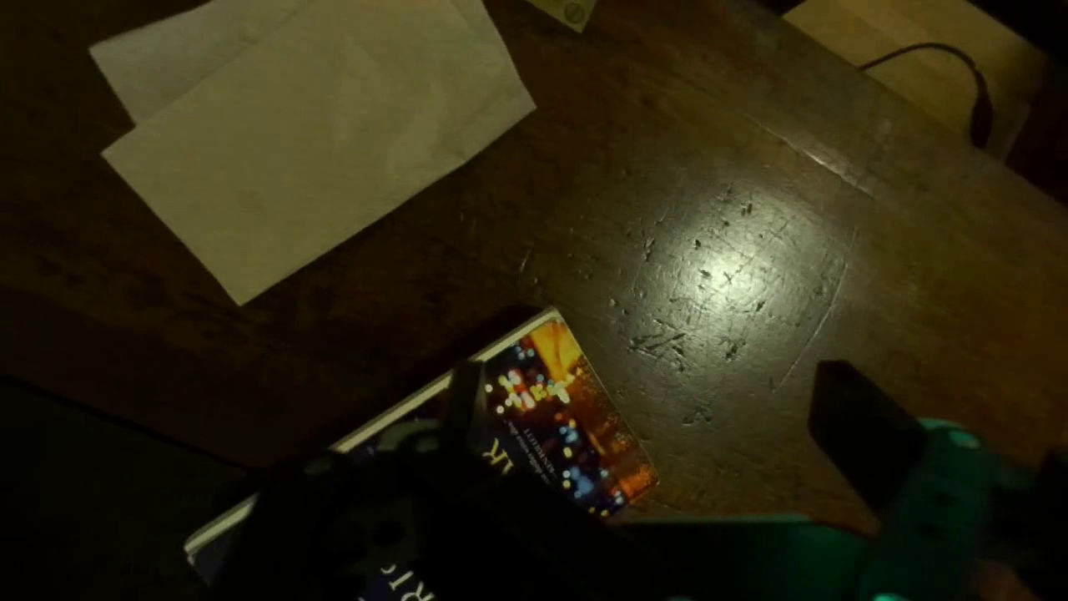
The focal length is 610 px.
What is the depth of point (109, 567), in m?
0.28
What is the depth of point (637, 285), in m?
0.32
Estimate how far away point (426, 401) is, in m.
0.28
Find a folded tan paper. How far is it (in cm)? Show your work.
Location: (325, 159)
Opposite edges: (263, 38), (387, 211)
Apparent size = sqrt((387 - 263)**2 + (211 - 38)**2) = 213 px
Physical size ~ 9.3 cm
Depth = focal length * physical size / apparent size = 610 * 9.3 / 213 = 26.6 cm
